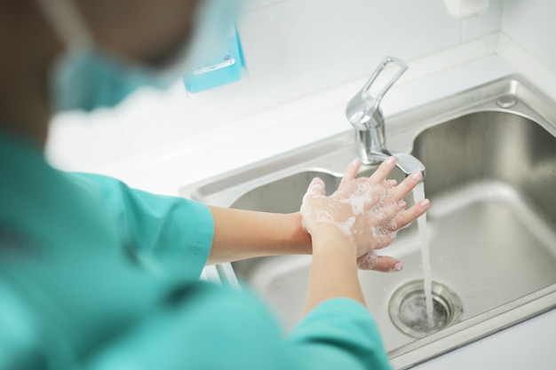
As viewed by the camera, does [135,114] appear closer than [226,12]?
No

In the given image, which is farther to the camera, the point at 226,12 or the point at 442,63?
the point at 442,63

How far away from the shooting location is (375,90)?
47.3 inches

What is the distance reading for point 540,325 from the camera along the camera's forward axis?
0.80 metres

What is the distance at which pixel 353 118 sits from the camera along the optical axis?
3.37 feet

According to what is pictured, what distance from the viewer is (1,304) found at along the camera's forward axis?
334 millimetres

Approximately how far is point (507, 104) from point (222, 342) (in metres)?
0.94

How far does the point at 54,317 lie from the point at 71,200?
0.22 feet

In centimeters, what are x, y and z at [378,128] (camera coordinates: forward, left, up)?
(105, -18, 10)

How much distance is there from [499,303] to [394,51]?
20.8 inches

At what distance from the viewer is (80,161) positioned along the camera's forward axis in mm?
1150

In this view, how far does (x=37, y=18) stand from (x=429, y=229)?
104 centimetres

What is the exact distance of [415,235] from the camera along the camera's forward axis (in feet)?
3.94

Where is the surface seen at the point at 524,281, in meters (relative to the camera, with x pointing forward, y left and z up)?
(1.06, -0.44, -0.17)

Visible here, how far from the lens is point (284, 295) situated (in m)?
1.14

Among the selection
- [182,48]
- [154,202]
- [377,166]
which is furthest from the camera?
[377,166]

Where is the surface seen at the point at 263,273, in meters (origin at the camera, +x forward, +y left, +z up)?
(1.16, 0.03, -0.18)

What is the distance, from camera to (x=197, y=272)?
2.50 ft

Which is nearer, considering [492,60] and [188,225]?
[188,225]

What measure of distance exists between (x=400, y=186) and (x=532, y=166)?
13.7 inches

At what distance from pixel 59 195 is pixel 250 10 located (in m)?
0.79

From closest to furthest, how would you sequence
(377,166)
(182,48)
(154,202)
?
(182,48), (154,202), (377,166)

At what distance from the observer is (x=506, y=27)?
1.22 metres
